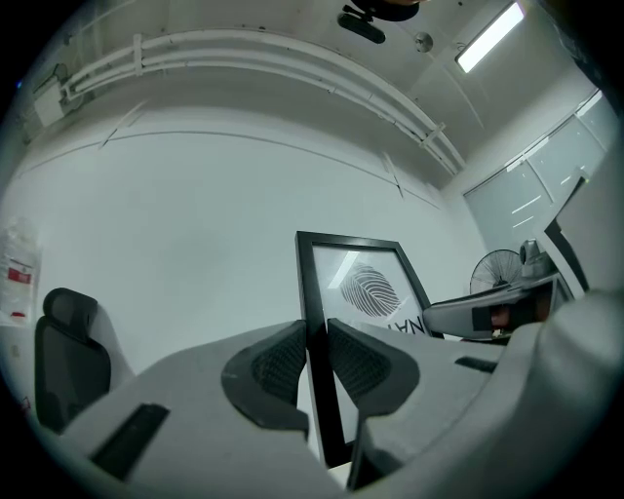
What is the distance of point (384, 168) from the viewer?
1277 mm

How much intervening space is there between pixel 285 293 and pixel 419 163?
2.69 metres

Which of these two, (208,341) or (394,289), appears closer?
(394,289)

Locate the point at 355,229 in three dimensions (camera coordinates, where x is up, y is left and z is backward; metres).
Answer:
(0.103, -0.236, -0.791)

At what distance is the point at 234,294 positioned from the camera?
477 millimetres

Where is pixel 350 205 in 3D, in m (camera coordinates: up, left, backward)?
(0.257, -0.226, -0.844)

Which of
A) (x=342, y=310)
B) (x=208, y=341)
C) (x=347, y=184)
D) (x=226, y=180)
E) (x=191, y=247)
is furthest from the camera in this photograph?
(x=347, y=184)

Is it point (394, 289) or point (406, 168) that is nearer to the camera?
point (394, 289)

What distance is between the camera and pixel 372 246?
17.3 cm

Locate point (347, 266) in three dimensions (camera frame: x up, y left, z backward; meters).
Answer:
(-0.019, -0.037, -0.151)

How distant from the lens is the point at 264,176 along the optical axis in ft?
2.27

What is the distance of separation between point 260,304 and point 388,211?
1.00 metres

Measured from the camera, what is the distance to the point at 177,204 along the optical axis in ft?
1.60

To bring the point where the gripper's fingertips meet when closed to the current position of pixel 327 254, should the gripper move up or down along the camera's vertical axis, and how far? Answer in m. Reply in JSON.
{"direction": "up", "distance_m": 0.046}

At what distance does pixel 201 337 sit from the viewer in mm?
384

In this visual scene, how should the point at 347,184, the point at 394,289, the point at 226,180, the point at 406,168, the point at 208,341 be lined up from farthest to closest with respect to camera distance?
the point at 406,168 → the point at 347,184 → the point at 226,180 → the point at 208,341 → the point at 394,289

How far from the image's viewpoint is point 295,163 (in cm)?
80.7

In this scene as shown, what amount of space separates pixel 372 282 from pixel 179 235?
0.67m

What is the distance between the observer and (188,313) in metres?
0.39

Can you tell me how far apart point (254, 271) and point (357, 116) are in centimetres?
196.5

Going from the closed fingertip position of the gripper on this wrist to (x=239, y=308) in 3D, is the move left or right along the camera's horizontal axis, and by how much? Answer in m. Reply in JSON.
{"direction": "left", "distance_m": 0.267}

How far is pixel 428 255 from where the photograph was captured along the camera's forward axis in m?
1.02

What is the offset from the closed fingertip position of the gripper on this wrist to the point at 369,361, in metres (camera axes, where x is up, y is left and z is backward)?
(-0.007, -0.022, 0.046)

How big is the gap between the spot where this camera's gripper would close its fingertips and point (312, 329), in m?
0.02

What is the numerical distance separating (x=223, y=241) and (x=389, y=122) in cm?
175.3

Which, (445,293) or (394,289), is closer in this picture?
(394,289)

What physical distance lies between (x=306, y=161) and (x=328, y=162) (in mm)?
169
